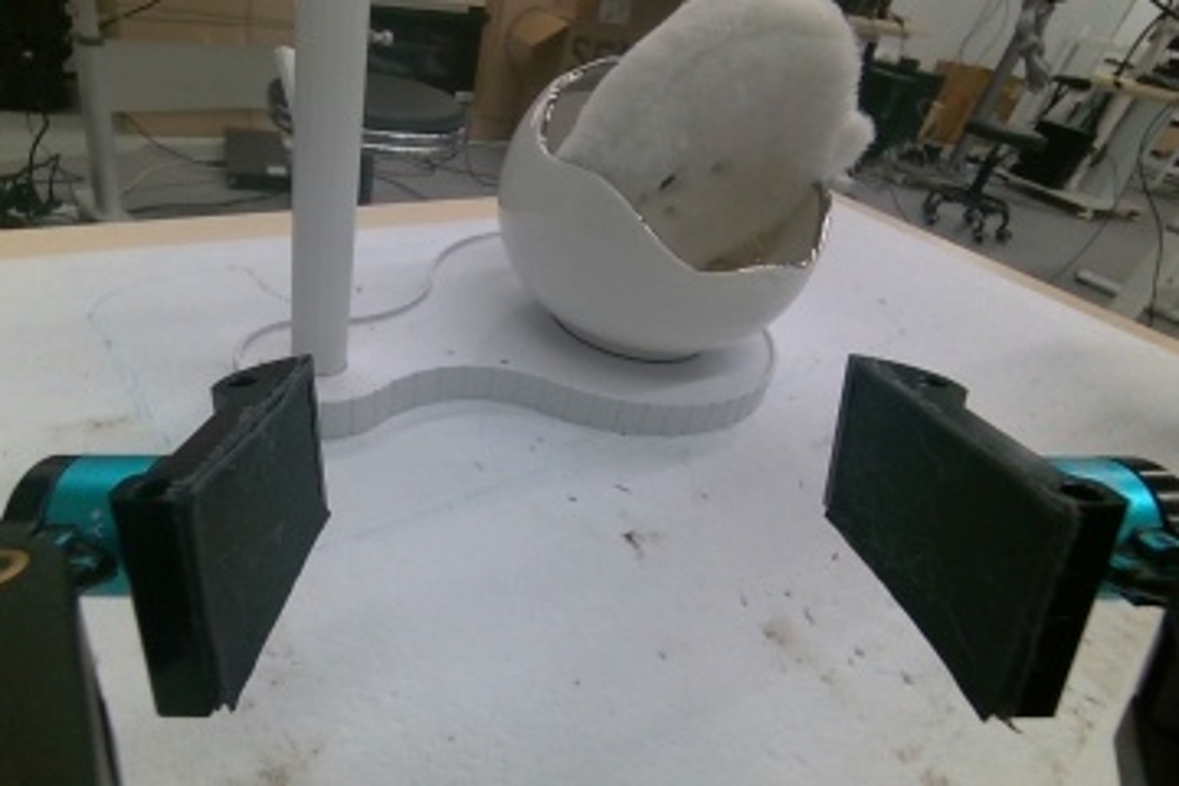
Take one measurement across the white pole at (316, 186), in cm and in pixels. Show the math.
Real span ≈ 1.8 cm
Edges: (296, 186), (354, 188)
Span in the image = √((354 − 296)² + (188 − 186)²) = 58 px
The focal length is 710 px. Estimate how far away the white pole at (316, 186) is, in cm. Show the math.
Depth = focal length × real span / span in the image = 710 × 1.8 / 58 = 22.0 cm
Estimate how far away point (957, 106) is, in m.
3.52
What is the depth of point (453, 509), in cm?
23.1
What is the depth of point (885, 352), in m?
0.40
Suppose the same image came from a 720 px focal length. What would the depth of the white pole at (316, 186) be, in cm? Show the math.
Depth = focal length × real span / span in the image = 720 × 1.8 / 58 = 22.3 cm
